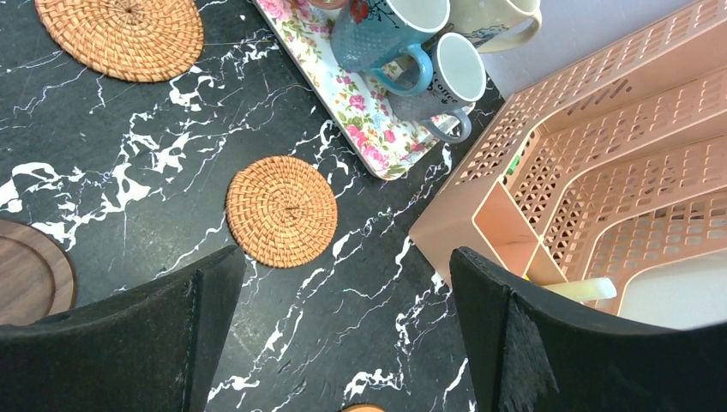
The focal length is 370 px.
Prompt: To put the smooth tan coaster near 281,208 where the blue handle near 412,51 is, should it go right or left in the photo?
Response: right

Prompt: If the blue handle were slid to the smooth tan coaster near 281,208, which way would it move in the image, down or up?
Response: down

